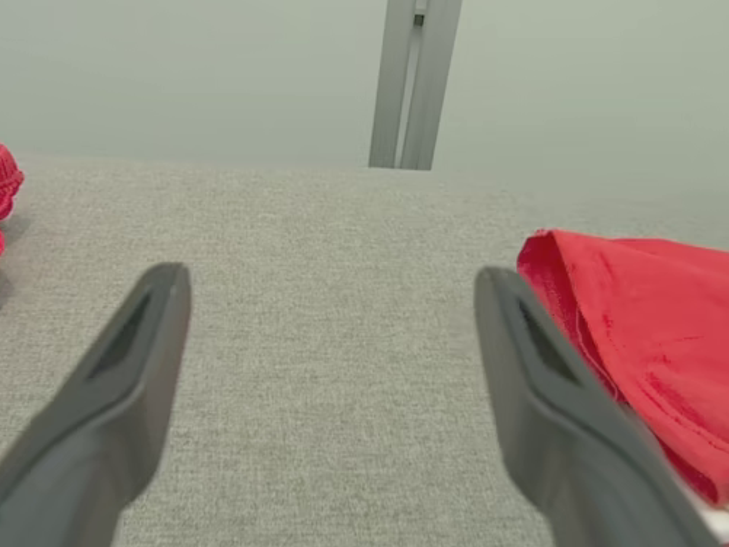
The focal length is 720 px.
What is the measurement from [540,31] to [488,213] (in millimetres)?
432

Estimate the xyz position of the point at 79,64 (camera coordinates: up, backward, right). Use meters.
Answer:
(0.233, -0.758, -0.316)

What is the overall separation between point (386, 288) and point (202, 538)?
0.551 feet

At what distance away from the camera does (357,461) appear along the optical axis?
0.887 feet

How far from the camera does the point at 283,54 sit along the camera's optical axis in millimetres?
787

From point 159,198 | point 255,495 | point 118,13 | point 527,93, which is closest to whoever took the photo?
point 255,495

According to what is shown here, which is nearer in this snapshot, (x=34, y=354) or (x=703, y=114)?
(x=34, y=354)

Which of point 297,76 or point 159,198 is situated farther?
point 297,76

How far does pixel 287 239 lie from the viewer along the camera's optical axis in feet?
1.33

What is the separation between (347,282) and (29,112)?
58.4 centimetres

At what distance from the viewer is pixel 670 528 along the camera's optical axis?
0.07 metres

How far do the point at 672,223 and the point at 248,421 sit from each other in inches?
13.49

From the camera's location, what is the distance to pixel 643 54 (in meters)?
0.84

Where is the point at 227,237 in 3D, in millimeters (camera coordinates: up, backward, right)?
(21, -397, -77)

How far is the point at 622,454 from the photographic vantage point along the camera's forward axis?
0.08 m

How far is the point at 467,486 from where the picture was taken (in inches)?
10.51

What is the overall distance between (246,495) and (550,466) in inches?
7.45

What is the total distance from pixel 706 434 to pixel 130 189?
1.138 feet

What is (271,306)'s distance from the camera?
34.5 centimetres

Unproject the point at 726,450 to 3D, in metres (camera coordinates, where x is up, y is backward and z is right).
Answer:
(-0.060, -0.250, 0.122)

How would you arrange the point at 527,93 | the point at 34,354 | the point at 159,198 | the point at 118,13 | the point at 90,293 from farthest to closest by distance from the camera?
the point at 527,93 > the point at 118,13 > the point at 159,198 > the point at 90,293 > the point at 34,354

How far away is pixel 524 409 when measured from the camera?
0.09 m

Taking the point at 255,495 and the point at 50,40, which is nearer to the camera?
the point at 255,495
